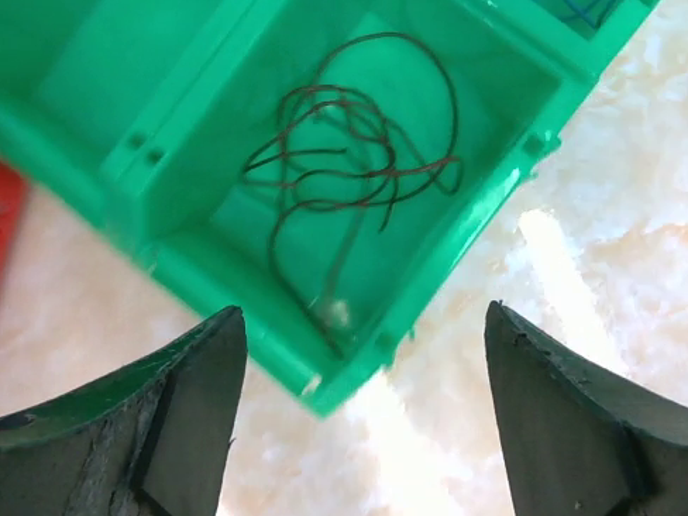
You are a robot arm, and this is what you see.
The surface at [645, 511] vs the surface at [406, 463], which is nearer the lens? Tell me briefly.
The surface at [645, 511], I think.
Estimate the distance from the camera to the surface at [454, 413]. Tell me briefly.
The camera is 27.7cm from the surface at [454, 413].
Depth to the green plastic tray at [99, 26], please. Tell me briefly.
Looks like 29.7cm.
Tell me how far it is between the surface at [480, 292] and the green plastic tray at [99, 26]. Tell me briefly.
roughly 24.4cm
